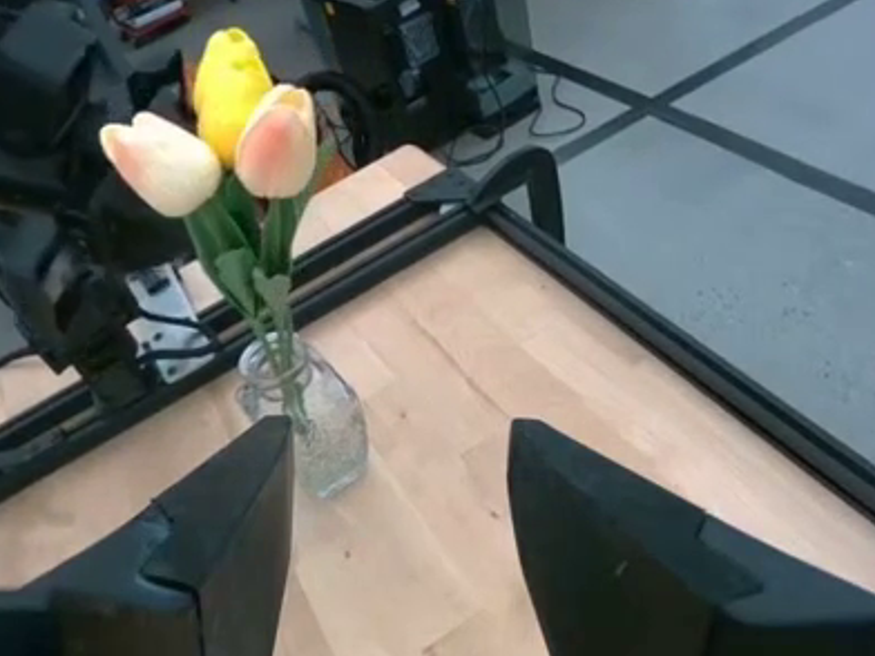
Q1. Relative to the cream tulip located at <164, 159>, is steering to the right a move away from or toward it?
A1. Away from

Q2. To shove the cream tulip located at <164, 159> toward the middle of the image, which side of it do you press on, left or right?
A2. Left

